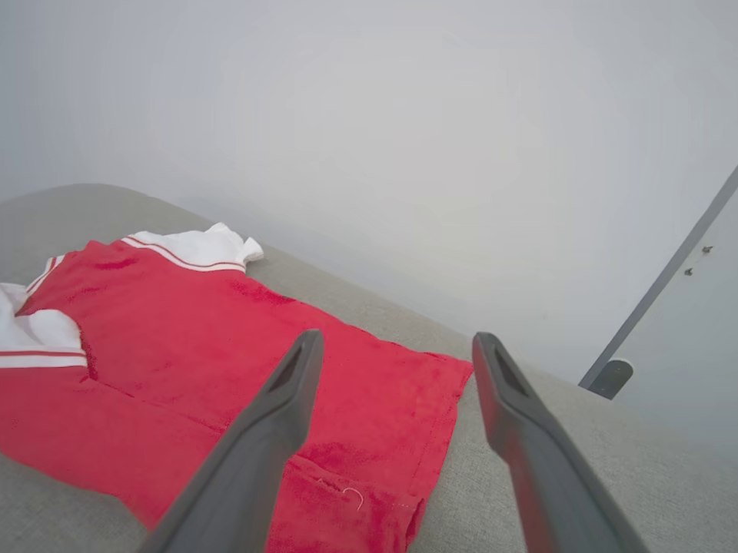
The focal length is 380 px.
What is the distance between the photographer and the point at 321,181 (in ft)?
2.12

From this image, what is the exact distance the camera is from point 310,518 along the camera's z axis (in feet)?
0.79

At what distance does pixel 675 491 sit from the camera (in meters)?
0.30

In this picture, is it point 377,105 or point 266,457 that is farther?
point 377,105

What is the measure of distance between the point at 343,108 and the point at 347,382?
0.41m

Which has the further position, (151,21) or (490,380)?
(151,21)

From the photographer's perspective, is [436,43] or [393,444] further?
[436,43]

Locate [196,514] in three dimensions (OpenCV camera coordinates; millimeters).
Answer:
(-27, 37, 60)

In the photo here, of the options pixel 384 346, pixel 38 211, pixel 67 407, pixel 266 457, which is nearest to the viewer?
pixel 266 457

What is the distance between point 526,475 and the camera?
68mm

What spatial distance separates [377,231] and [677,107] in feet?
1.39

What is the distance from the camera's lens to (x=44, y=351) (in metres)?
0.30

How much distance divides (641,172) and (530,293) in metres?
0.22

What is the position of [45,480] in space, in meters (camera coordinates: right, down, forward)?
(-0.207, 0.131, 0.244)

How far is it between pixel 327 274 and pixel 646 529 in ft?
1.25

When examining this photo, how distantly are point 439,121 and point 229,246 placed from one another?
314 millimetres

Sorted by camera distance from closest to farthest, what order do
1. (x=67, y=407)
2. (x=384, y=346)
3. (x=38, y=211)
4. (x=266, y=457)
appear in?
(x=266, y=457), (x=67, y=407), (x=384, y=346), (x=38, y=211)

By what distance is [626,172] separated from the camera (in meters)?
0.42

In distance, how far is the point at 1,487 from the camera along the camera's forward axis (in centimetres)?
23.8

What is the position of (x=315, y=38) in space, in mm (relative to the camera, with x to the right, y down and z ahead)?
(-74, -330, 526)

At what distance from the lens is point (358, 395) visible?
1.054ft

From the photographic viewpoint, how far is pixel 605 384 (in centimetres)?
66.2

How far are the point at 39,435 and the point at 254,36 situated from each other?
563 mm
